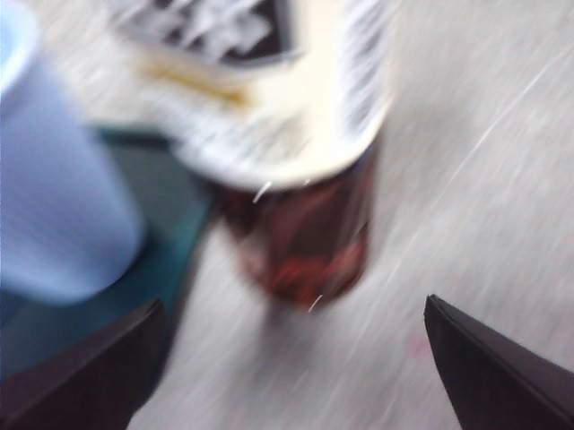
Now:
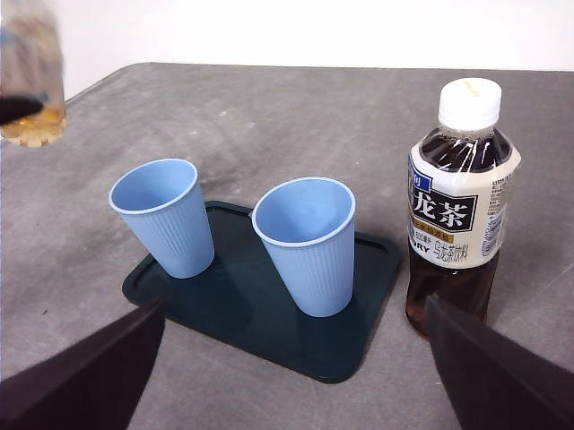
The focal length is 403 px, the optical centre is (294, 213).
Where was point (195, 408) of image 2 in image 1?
out of view
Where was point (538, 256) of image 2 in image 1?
[438, 125]
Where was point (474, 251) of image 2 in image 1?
[331, 122]
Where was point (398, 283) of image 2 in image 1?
hidden
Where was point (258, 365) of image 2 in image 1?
out of view
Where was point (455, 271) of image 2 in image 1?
[293, 184]
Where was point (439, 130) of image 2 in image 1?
out of view
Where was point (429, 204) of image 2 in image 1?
out of view
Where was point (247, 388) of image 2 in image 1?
out of view
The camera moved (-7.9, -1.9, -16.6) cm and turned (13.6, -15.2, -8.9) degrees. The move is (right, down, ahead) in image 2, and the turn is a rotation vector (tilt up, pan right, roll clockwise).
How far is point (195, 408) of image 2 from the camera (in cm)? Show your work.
In image 1: out of view, so can't triangulate
Estimated depth ≈ 32.6 cm
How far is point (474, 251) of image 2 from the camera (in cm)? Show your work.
In image 1: (331, 122)
Lens distortion: small
Corrected for the turn = (331, 122) rotated by (-13.6, 15.2, 8.9) degrees = (449, 232)
Disparity in x = 449 - 474 = -25 px
Pixels from centre = 449 - 294 = 155 px
Depth = (focal length * move right - pixels from centre * move ahead) / disparity = (403 * (-7.9) - 155 * (-16.6)) / (-25) = (-3183.7 - (-2573)) / (-25) = -610.7 / (-25) = 24.4 cm
